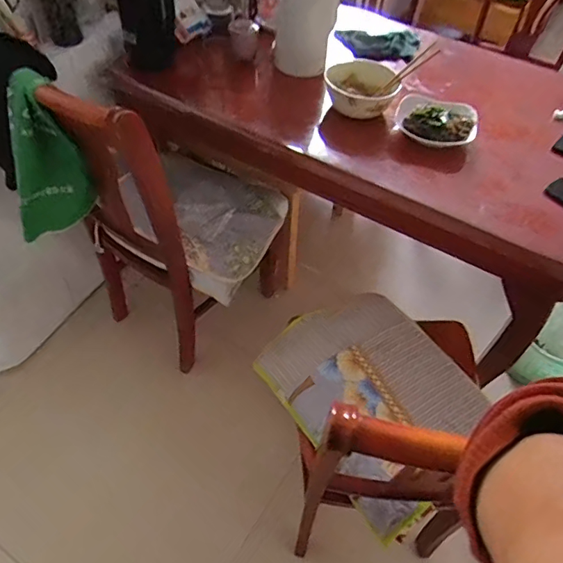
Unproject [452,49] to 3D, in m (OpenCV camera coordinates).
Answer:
(0.476, -0.646, 1.366)

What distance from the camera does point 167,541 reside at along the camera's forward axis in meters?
1.263

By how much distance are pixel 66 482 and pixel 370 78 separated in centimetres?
134.1

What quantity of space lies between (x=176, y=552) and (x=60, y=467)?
1.399ft

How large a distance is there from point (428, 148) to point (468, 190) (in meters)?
0.137

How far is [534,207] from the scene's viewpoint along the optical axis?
1.006 meters

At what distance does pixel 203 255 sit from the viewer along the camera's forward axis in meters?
1.207

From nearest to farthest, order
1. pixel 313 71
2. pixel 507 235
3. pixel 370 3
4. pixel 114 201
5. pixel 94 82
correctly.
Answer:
pixel 507 235 → pixel 114 201 → pixel 94 82 → pixel 313 71 → pixel 370 3

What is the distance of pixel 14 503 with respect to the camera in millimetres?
1301

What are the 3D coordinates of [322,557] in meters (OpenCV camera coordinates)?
(0.101, 0.675, 1.201)

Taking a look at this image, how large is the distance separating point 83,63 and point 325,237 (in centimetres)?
111.0

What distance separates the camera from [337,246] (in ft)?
6.623

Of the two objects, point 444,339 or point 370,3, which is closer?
point 444,339

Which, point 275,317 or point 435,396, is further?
point 275,317

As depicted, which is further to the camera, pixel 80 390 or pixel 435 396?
pixel 80 390

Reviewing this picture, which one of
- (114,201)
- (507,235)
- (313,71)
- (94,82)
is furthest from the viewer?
(313,71)

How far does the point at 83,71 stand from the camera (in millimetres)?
1217

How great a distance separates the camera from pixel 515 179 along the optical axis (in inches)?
41.32

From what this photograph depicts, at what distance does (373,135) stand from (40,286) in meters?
1.017

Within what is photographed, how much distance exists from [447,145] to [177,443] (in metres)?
1.098

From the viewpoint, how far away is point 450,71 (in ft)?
4.208

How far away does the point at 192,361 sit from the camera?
4.822ft

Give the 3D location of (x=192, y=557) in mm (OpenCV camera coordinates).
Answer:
(-221, 689, 1226)
